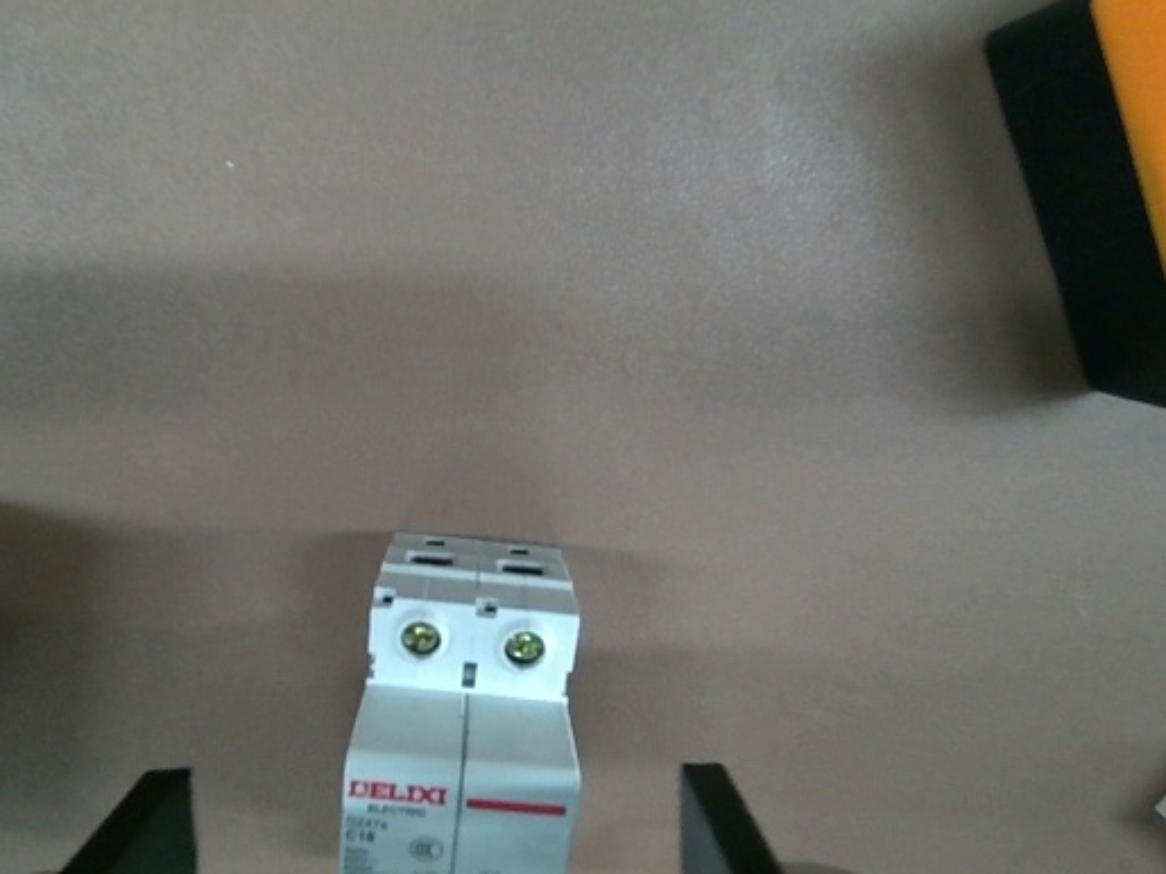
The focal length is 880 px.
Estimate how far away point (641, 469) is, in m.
0.185
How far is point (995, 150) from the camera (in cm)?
16.9
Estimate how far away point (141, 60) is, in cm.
16.6
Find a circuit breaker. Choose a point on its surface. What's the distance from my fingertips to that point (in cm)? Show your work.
Where the fingertips would meet: pixel (436, 786), depth ≈ 16.4 cm
Circuit breaker: pixel (458, 770), depth ≈ 13.3 cm
Forward = object depth - fingertip depth = 13.3 - 16.4 = -3.1 cm
Right of the fingertips ≈ 0.5 cm
Down from the fingertips ≈ -1.4 cm
Total distance = sqrt(forward^2 + right^2 + down^2) = sqrt((-3.1)^2 + 0.5^2 + (-1.4)^2) = 3.4 cm
